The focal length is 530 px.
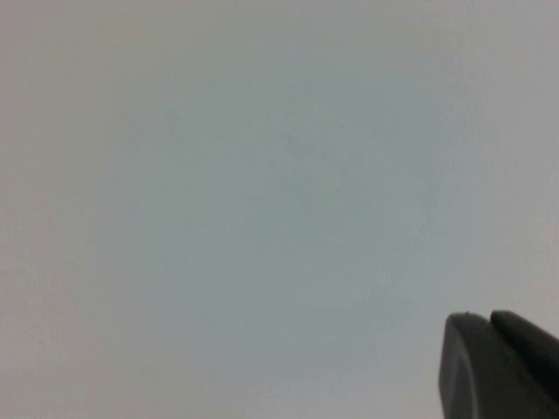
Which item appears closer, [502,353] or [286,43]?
[502,353]

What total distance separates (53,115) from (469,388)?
0.299m

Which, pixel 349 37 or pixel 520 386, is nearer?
pixel 520 386

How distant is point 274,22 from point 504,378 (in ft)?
0.885

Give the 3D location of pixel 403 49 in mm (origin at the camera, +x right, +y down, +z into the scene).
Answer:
(76, -100, 316)

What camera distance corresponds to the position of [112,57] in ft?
1.031

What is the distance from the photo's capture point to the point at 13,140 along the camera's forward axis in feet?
1.068

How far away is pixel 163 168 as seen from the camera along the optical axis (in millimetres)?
330

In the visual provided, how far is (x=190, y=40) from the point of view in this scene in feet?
1.024

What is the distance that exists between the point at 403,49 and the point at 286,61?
0.228ft

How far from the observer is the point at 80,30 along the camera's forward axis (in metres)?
0.311

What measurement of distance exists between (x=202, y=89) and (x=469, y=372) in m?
0.262

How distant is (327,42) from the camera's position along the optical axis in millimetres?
313

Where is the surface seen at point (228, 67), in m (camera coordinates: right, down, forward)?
(-0.028, -0.089, 0.316)

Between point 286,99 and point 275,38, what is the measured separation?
0.115 ft

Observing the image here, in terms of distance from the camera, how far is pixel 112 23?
1.016ft

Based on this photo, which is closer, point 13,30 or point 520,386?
point 520,386

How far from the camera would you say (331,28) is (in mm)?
312

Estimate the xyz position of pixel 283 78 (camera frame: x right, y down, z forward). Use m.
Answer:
(0.004, -0.083, 0.317)

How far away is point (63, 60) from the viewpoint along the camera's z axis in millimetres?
314

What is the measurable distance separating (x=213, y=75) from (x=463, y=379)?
258 mm
